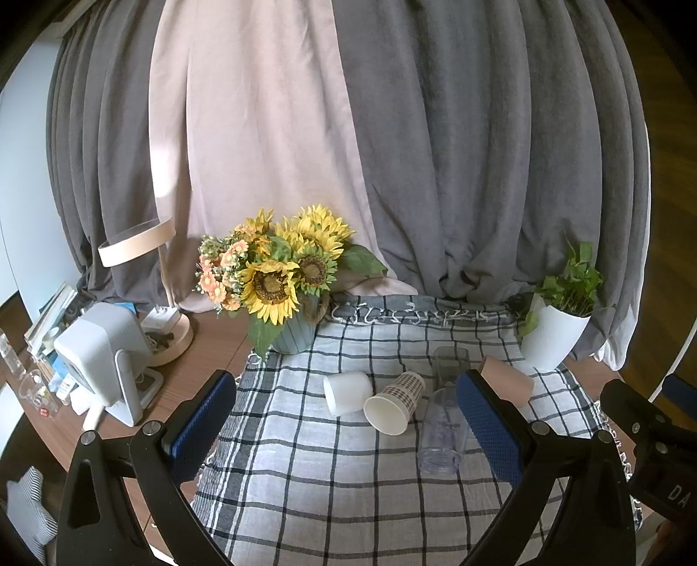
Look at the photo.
Say the depth of the surface at (x=422, y=274).
[A] 94 cm [B] 59 cm
B
From the camera, how far is the surface at (x=187, y=135)?
[A] 43 cm [B] 12 cm [C] 22 cm
A
Camera-wise, the surface at (x=500, y=225) or the surface at (x=347, y=501), which is closer?
[A] the surface at (x=347, y=501) [B] the surface at (x=500, y=225)
A
